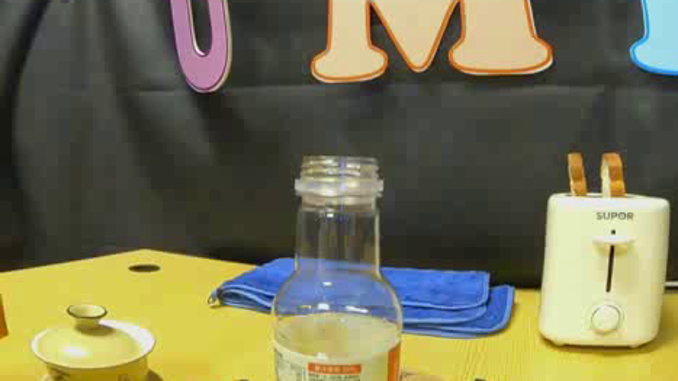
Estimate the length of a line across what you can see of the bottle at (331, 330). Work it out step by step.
Real span: about 5.6 cm
Edges: (271, 333), (400, 327)
Span in pixels = sqrt((400 - 271)^2 + (333 - 327)^2) = 129 px
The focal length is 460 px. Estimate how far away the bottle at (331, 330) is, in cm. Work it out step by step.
Depth = focal length * real span / span in pixels = 460 * 5.6 / 129 = 20.0 cm
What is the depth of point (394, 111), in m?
0.69
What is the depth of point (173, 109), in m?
0.83
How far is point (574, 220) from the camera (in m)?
0.41
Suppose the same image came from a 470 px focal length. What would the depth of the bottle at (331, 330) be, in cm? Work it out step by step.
Depth = focal length * real span / span in pixels = 470 * 5.6 / 129 = 20.4 cm
